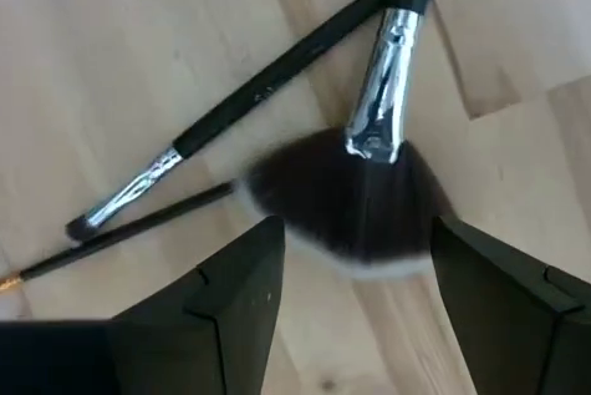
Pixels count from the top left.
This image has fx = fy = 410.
Operator: Is the fan brush at 361,201 less than 1.4 cm from where the fingers end? Answer yes or no.
Robot: No.
